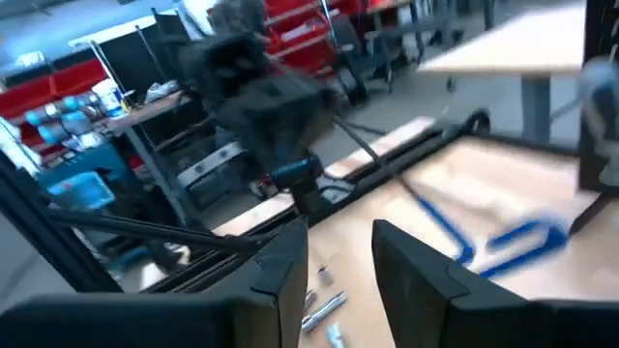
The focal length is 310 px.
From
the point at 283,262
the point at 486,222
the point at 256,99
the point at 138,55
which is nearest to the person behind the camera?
the point at 283,262

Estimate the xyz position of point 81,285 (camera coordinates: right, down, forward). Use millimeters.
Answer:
(-333, 160, 448)

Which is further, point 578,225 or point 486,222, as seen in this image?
point 486,222

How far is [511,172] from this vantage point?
0.52 m

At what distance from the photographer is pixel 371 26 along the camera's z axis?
388.8cm

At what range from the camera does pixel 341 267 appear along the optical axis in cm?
46.5

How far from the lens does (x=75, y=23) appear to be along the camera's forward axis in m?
2.67

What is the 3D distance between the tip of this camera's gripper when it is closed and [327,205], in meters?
0.49

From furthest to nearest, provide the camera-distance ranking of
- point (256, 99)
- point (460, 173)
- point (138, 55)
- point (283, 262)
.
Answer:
point (138, 55)
point (460, 173)
point (256, 99)
point (283, 262)

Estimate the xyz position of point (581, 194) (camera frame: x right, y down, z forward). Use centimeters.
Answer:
(37.9, 2.7, 43.2)

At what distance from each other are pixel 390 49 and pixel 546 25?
2780mm

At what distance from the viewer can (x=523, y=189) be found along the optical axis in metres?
0.48

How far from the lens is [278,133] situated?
0.751 feet

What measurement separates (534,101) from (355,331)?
1244mm

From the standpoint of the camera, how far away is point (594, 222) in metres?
0.39

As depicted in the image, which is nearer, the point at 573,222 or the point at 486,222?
the point at 573,222

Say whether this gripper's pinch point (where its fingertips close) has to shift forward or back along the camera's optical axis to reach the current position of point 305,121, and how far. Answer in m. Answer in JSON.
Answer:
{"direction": "forward", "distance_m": 0.101}

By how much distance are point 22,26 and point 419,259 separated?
3.67m

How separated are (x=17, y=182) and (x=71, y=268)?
0.445 ft

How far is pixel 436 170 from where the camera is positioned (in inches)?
23.77

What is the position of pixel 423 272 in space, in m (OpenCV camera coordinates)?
(0.025, 0.021, 0.068)

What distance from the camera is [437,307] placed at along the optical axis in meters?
0.06

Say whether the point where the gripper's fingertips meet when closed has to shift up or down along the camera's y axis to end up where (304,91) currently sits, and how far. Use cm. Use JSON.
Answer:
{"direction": "up", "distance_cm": 7.5}

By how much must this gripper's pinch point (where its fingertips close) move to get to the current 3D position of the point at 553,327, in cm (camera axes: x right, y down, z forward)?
(1.8, -0.1, -7.3)

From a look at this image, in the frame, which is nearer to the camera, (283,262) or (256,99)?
(283,262)

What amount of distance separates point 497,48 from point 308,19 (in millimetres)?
2515

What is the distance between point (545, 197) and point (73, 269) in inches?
26.89
